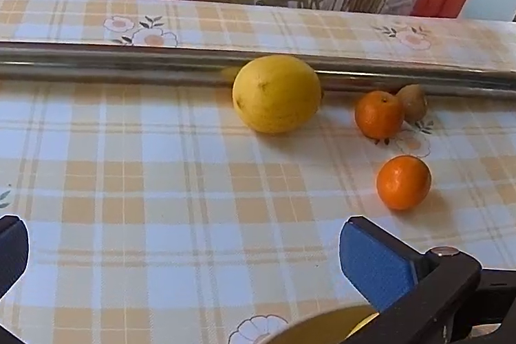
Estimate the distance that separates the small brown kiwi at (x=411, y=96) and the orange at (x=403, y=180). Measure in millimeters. 101
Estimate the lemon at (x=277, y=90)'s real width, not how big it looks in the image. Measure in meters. 0.061
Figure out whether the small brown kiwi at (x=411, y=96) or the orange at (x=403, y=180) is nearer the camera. orange
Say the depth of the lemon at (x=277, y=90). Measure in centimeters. 33.2
